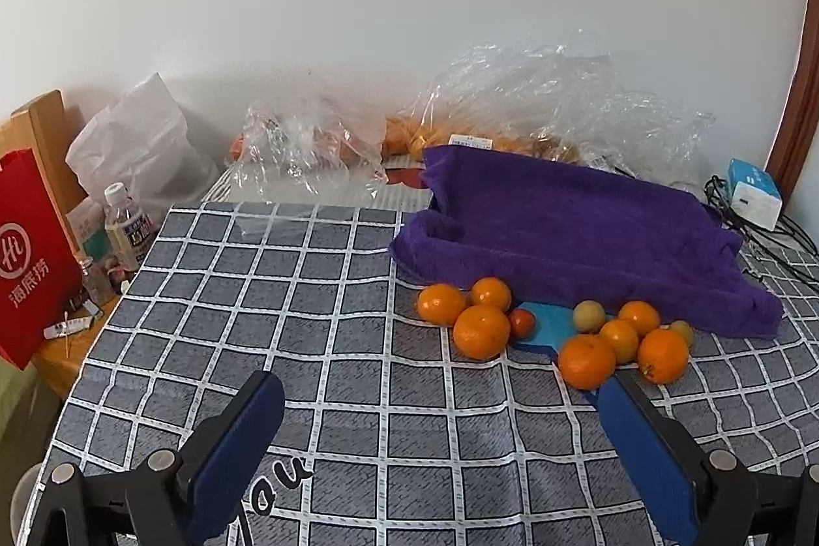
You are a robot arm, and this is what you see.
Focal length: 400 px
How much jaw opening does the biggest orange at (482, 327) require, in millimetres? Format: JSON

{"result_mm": 38}

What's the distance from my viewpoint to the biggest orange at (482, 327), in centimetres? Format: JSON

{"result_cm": 27.3}

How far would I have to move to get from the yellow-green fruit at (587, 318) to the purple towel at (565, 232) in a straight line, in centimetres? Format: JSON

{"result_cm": 13.5}

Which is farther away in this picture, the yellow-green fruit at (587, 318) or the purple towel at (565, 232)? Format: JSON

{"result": "purple towel"}

